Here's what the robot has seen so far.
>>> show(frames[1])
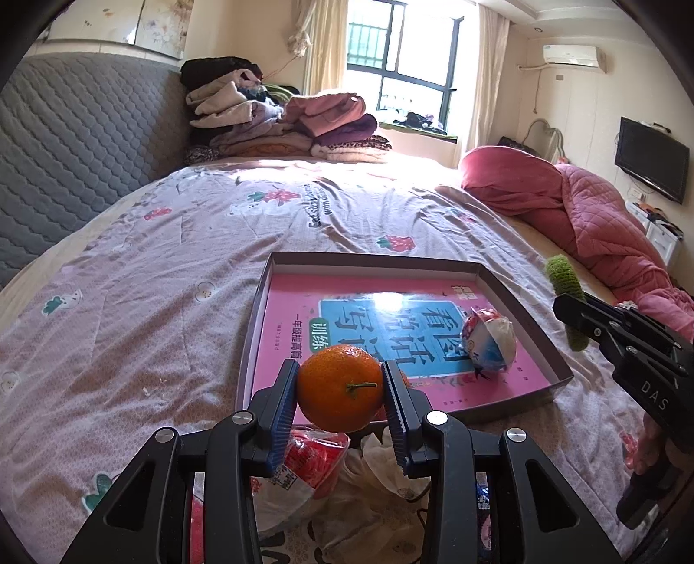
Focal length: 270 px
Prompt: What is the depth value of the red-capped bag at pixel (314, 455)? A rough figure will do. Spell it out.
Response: one hundred seventeen millimetres

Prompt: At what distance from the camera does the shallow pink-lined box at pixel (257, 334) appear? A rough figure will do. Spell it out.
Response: two hundred thirty-seven millimetres

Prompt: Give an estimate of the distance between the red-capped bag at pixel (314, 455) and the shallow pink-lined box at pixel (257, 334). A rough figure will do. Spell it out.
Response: one hundred forty-three millimetres

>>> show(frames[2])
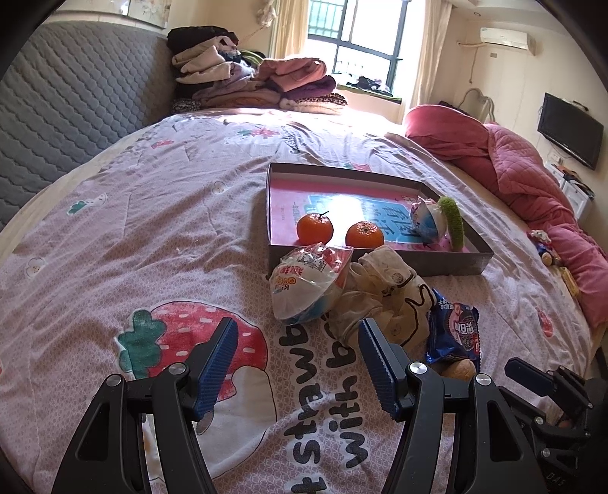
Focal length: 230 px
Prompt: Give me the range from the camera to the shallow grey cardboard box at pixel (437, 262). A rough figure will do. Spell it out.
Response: two hundred thirty-one millimetres

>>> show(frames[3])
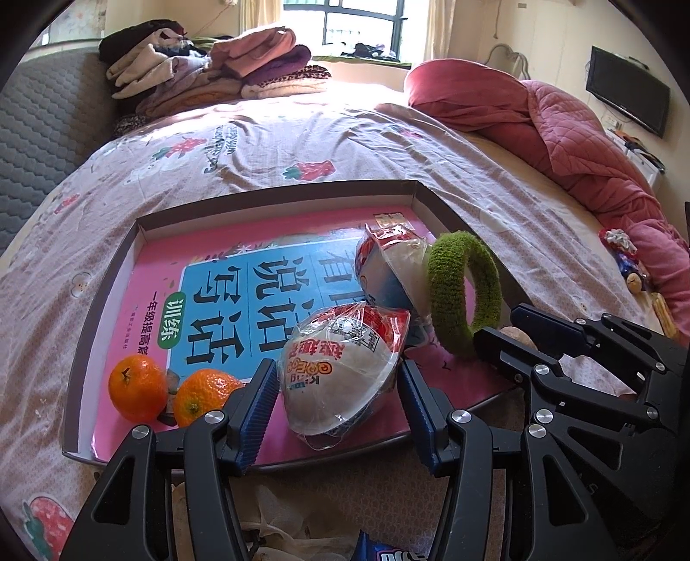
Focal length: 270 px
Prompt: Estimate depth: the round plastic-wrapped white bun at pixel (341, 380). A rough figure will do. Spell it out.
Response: ninety-two millimetres

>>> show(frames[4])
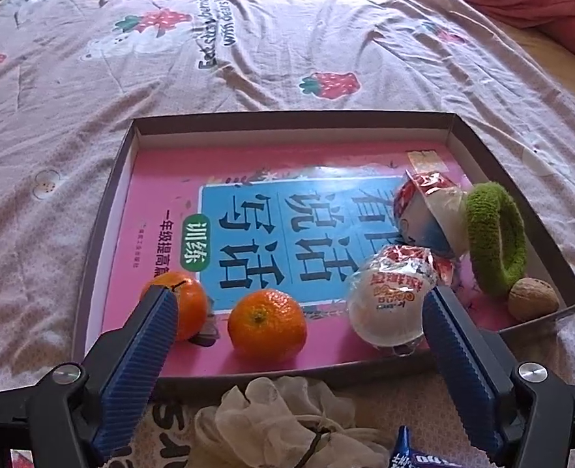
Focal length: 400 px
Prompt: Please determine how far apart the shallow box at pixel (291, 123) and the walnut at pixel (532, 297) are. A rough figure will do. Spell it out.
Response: two hundred forty millimetres

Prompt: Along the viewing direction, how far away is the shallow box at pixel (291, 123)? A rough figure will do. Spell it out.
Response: three hundred forty-two millimetres

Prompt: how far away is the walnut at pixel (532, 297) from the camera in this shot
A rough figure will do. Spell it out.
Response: two hundred nine millimetres

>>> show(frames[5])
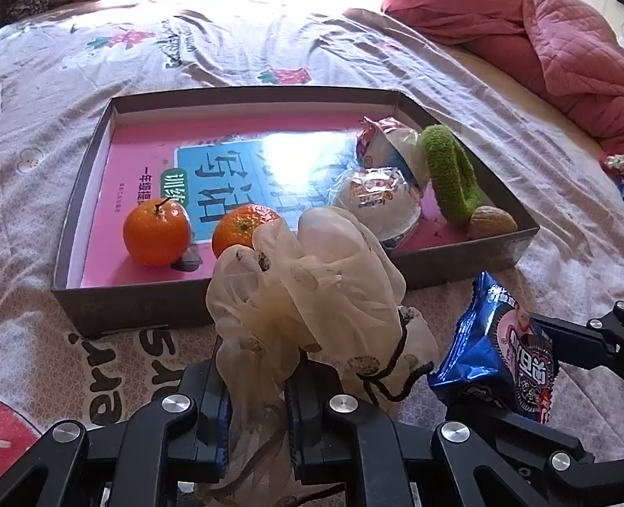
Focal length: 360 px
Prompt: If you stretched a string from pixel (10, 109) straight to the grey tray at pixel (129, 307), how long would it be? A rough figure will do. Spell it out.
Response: three hundred fifty-one millimetres

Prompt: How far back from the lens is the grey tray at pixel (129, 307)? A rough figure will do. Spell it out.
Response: one hundred fifty millimetres

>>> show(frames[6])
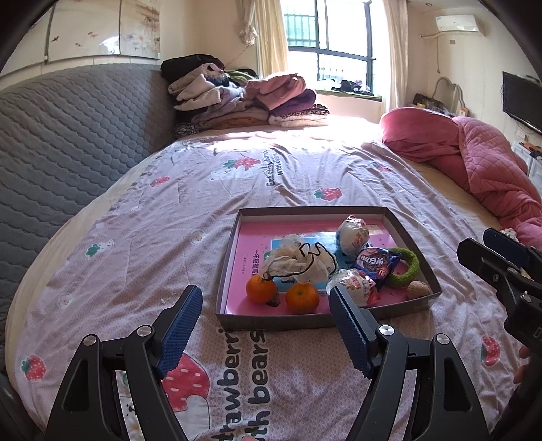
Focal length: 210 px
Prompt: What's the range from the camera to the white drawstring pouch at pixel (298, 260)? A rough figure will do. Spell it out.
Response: two hundred forty-seven millimetres

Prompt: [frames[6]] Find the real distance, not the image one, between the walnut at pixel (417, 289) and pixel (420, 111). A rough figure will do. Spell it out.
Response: eight hundred fifty-two millimetres

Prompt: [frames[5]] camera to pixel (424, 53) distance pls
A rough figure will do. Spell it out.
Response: five hundred seventy-five millimetres

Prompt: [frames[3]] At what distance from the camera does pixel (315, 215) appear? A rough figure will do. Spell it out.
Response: two hundred fifty millimetres

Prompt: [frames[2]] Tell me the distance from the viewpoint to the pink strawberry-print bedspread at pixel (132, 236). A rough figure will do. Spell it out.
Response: two hundred twenty-one millimetres

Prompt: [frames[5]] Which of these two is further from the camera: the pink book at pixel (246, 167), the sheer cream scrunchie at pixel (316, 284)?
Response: the pink book

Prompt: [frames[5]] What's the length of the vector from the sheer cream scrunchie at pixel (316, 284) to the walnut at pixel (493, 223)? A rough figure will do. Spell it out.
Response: one hundred seventy-eight millimetres

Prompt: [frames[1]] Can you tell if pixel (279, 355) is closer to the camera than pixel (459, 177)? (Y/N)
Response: Y

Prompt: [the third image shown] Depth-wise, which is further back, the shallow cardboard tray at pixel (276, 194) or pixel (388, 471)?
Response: the shallow cardboard tray at pixel (276, 194)

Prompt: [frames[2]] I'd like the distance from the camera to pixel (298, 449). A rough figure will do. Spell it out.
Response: one hundred nine millimetres

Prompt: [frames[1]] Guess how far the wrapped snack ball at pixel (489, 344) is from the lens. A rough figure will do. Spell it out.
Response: two hundred eight millimetres

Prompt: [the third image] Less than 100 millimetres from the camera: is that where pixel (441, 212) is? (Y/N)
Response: N

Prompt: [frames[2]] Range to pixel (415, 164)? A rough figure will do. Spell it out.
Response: five hundred seventy-nine millimetres

